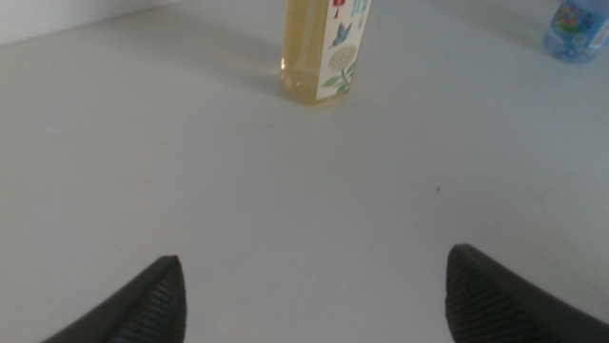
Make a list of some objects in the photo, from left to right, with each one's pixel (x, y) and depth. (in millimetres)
yellow liquid bottle: [323, 38], 362 mm
blue plastic bottle: [579, 31], 475 mm

